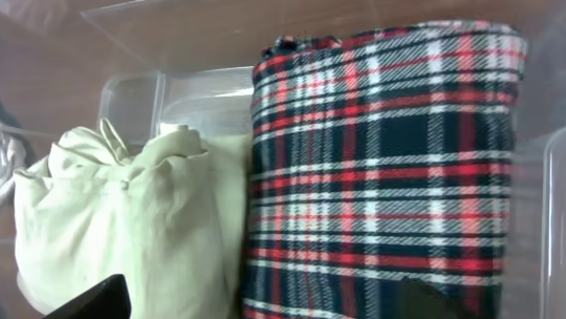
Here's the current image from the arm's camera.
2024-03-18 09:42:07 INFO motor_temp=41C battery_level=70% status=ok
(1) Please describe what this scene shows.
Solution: A plaid fabric item and a bunched, plain pale fabric item sit side by side. Clear plastic is visible around them, and dark shapes poke in along the bottom edge.
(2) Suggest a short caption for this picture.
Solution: Two fabric items side by side
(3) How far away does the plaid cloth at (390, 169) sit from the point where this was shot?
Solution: 6.3 inches
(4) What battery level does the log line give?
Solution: 70%
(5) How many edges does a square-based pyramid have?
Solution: A square-based pyramid has eight edges.
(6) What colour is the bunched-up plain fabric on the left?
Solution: It is a pale cream or off-white colour.
